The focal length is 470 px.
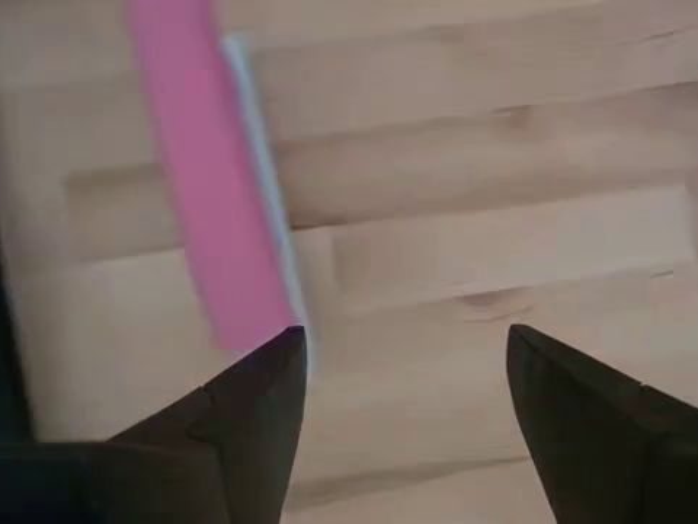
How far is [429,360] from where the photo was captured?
24.6cm

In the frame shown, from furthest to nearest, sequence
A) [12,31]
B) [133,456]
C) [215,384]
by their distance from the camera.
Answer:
1. [12,31]
2. [215,384]
3. [133,456]

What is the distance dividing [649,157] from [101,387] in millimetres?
310

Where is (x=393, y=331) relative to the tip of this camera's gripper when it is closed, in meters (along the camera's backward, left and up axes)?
(-0.136, -0.009, -0.017)

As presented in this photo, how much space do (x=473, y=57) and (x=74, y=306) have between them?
23.9 cm

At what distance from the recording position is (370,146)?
0.241 meters

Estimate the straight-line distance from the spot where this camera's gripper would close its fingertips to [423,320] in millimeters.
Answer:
139

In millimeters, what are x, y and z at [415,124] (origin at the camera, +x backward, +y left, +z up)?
(-241, -34, 70)

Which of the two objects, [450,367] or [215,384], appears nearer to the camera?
[215,384]

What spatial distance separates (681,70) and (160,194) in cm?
27.9

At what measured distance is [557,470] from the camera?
0.082 metres

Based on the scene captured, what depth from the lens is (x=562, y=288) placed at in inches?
9.65

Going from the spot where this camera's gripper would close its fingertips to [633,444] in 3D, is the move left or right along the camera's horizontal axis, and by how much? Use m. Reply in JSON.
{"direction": "right", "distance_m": 0.024}

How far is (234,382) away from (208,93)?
12.7 cm

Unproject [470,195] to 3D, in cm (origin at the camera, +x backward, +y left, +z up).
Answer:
(-24.3, -6.3, 3.4)

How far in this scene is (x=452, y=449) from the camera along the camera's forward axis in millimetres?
248

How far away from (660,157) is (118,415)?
0.314 m

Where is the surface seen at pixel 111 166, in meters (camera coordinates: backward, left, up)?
(-0.240, 0.119, 0.048)

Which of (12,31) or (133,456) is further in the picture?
(12,31)

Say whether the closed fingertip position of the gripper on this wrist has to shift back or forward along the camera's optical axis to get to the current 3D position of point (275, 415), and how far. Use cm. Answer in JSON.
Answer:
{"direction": "back", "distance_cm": 3.0}

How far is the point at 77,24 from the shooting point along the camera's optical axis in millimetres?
237

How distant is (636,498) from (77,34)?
11.25 inches

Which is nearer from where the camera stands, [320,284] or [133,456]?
[133,456]

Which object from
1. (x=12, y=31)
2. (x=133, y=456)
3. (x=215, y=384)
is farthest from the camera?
(x=12, y=31)

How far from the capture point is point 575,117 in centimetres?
24.2

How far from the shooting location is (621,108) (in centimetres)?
24.2

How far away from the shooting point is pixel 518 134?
0.242m
